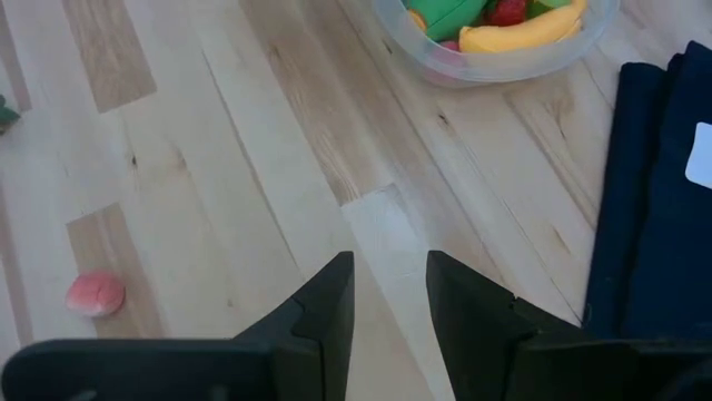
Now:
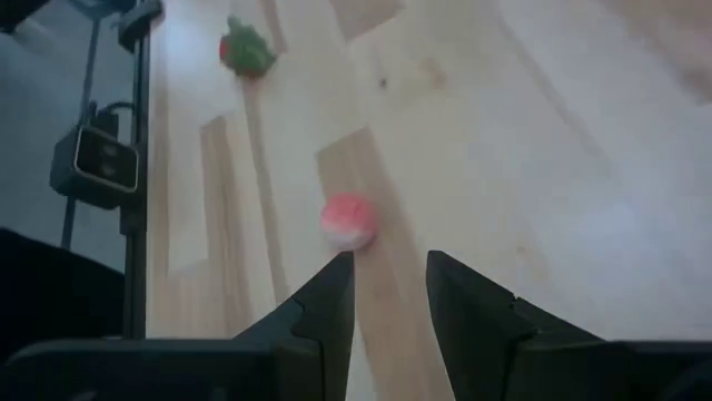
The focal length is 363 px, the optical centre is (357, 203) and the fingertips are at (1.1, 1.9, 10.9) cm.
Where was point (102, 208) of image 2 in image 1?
out of view
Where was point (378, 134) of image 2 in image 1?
[129, 211]
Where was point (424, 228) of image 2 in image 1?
[166, 294]
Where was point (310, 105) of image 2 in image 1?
[62, 175]
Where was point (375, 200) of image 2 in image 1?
[124, 274]
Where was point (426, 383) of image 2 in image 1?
out of view
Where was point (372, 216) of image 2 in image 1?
[118, 290]
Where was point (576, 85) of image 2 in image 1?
[276, 182]
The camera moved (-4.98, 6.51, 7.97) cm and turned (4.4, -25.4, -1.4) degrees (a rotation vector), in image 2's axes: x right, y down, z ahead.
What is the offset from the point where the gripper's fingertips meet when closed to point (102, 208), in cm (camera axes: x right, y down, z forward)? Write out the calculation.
Match in image 1: out of view, so can't triangulate
Depth ≈ 25.7 cm
Right of the camera ≈ -18.2 cm
Down from the camera ≈ 0.4 cm
From the fingertips = (right, down, depth) − fingertips = (-18.2, 0.4, 25.7) − (1.1, 1.9, 10.9) = (-19.3, -1.5, 14.8) cm
If I closed now, would that point be between the fingertips? no
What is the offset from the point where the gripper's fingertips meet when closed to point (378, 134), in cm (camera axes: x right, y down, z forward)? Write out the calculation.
Match in image 1: (129, 211)
Lens distortion: small
Without the rotation = (129, 211) rotated by (-4.4, 25.4, 1.4) degrees = (313, 233)
Disparity in y = 233 − 134 = 99 px
Pixels from centre = 233 − 203 = 30 px
Depth = (focal length × move down − pixels from centre × move ahead) ÷ disparity = (363 × 6.51 − 30 × 7.97) ÷ 99 = (2363.13 − 239.1) ÷ 99 = 2124.03 ÷ 99 = 21.5 cm
Right of the camera = (x − centre x) × depth ÷ focal length = (378 − 357) × 21.5 ÷ 363 = 1.2 cm
Down from the camera = (y − centre y) × depth ÷ focal length = (134 − 203) × 21.5 ÷ 363 = -4.1 cm
From the fingertips = (right, down, depth) − fingertips = (1.2, -4.1, 21.5) − (1.1, 1.9, 10.9) = (0.1, -6.0, 10.6) cm
If I closed now, would that point be between the fingertips? no
